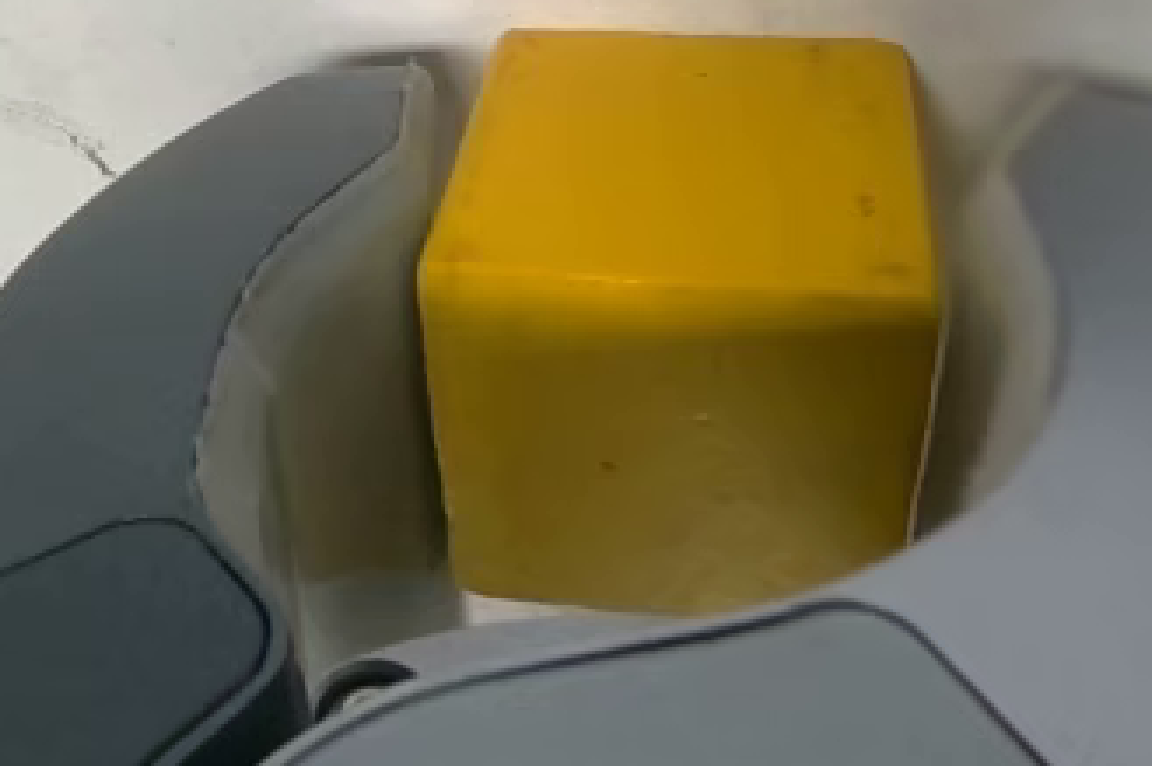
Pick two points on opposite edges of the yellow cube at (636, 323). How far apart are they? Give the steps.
Real size ≈ 3.9 cm
Edges: (421, 323), (940, 323)
Apparent size = 940 - 421 = 519 px
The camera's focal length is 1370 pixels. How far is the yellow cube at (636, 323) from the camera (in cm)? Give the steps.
Distance from the camera = focal length · real size / apparent size = 1370 · 3.9 / 519 = 10.3 cm
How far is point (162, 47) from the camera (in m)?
0.150
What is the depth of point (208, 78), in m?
0.151
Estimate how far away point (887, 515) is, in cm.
11.2
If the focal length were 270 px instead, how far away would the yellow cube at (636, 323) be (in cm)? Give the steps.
Distance from the camera = focal length · real size / apparent size = 270 · 3.9 / 519 = 2.0 cm
